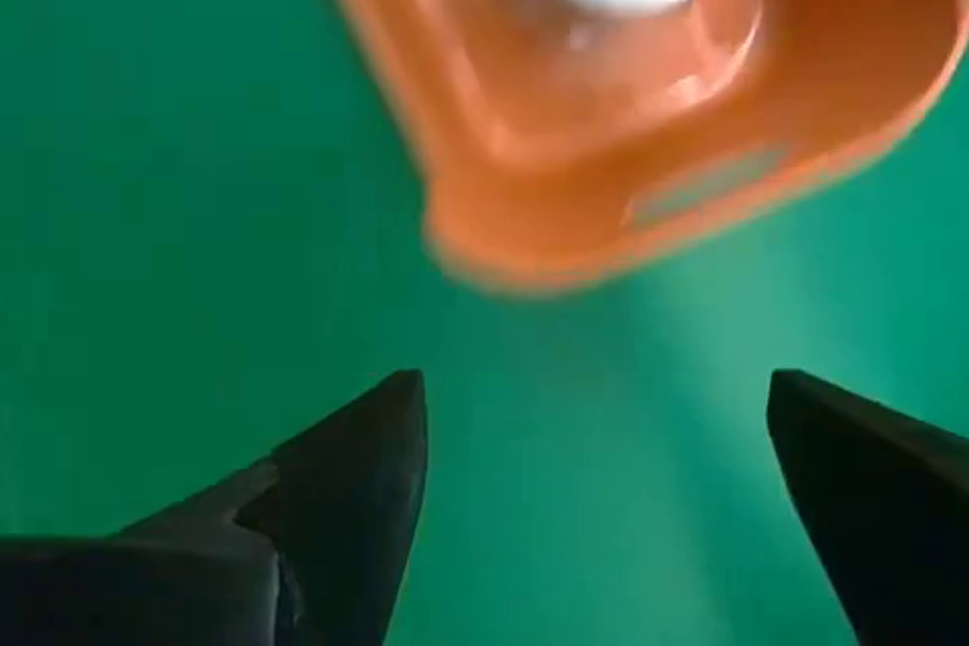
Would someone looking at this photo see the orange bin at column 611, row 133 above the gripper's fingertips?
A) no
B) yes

B

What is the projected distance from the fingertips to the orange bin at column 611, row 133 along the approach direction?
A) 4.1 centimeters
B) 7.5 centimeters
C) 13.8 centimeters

C

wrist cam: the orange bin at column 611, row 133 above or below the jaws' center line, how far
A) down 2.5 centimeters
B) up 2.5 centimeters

B

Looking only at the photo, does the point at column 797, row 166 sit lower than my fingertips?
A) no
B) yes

A

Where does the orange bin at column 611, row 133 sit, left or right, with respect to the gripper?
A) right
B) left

A

